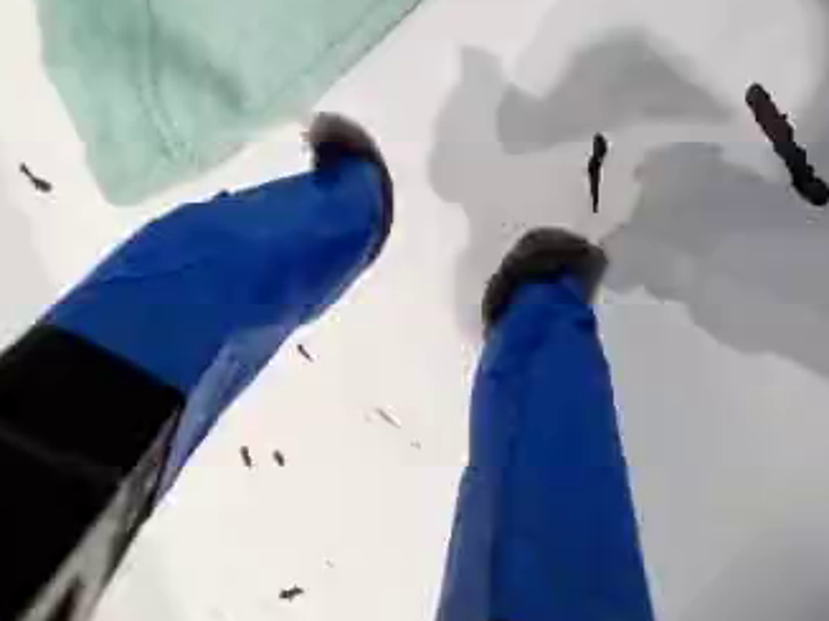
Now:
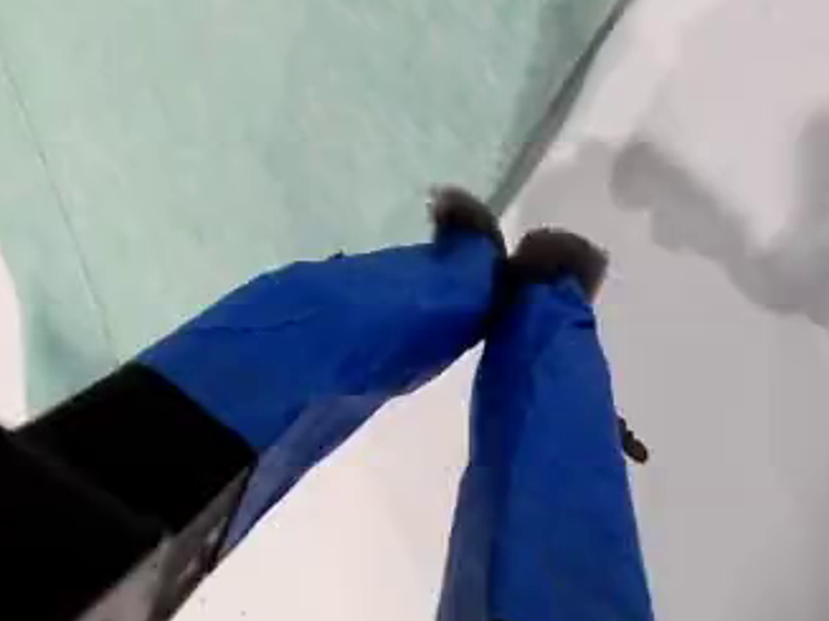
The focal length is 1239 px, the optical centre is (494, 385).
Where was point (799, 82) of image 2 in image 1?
out of view
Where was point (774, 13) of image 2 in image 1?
out of view
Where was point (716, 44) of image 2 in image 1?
out of view
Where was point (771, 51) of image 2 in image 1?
out of view
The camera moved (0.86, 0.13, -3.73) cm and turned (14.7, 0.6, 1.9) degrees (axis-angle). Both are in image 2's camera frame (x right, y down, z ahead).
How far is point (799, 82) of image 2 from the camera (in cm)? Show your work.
Match in image 1: out of view, so can't triangulate
Estimated depth ≈ 20.9 cm
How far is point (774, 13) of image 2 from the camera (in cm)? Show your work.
Match in image 1: out of view, so can't triangulate
Estimated depth ≈ 21.1 cm
